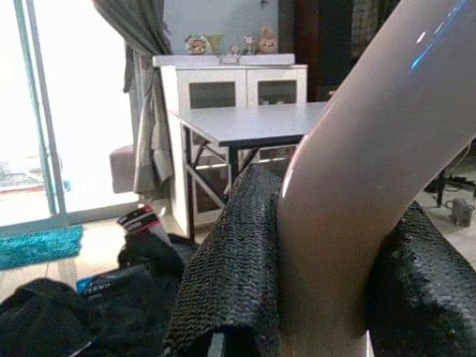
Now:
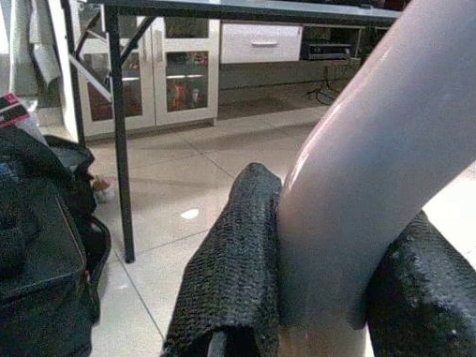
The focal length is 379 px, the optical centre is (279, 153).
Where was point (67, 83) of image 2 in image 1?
[180, 183]
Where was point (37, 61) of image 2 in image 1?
[156, 163]
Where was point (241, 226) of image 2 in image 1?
on the gripper
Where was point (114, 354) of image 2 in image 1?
out of view
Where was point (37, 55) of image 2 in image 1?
[156, 159]
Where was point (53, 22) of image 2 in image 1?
[170, 132]
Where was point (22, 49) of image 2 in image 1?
[145, 154]
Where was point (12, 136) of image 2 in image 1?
[146, 239]
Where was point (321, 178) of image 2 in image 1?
moved
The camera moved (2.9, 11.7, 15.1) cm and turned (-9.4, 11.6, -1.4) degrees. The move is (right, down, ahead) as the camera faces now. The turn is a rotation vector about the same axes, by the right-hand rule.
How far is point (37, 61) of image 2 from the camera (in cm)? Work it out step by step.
In image 1: (156, 163)
Lens distortion: small
Without the rotation = (156, 163) rotated by (9.4, -11.6, 1.4) degrees = (62, 94)
Parallax in y = 94 - 61 = 33 px
Pixels from centre = 94 - 153 = -59 px
Depth = (focal length * move down - pixels from centre * move ahead) / parallax = (379 * 11.7 - (-59) * 15.1) / 33 = (4434.3 - (-890.9)) / 33 = 5325.2 / 33 = 161.4 cm
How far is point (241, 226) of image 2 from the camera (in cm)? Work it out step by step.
In image 1: it moves with the camera, so can't triangulate
Depth ≈ 6.4 cm
